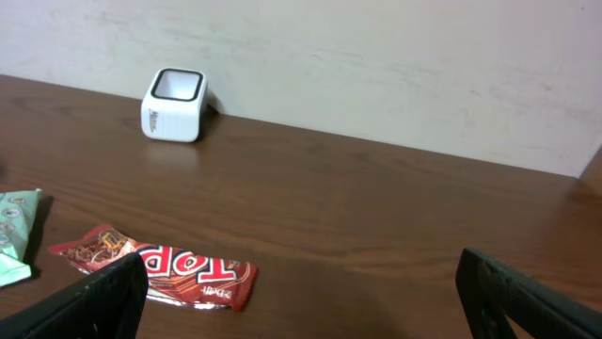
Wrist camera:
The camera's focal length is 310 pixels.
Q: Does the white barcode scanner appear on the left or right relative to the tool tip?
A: left
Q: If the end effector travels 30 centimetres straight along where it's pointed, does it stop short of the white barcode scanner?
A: yes
